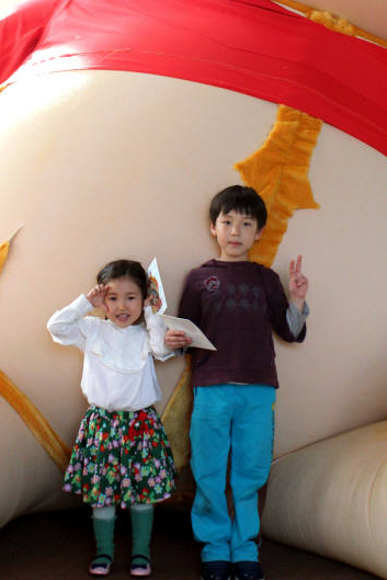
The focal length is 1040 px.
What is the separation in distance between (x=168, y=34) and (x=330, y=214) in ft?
1.74

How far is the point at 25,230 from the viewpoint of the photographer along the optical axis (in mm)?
2120

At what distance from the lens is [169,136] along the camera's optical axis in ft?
7.05

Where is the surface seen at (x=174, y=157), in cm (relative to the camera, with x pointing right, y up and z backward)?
(-4, 27, -214)

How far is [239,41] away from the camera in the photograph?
2.23 meters

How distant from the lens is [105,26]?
91.6 inches

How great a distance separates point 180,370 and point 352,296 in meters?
0.39

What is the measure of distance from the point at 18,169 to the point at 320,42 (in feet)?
2.31

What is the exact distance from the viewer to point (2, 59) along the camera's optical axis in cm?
248

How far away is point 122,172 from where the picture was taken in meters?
2.13

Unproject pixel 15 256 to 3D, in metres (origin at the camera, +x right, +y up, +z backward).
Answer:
(-0.35, 0.07, -2.11)

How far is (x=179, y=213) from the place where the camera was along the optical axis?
6.98ft

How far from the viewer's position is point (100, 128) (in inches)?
85.2

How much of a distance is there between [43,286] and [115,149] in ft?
1.04

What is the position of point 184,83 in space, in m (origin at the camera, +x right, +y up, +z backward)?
(-0.02, 0.44, -2.19)

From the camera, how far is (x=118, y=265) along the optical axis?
206 cm

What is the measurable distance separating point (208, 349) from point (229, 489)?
0.32 metres

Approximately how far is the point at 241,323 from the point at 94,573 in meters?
0.57
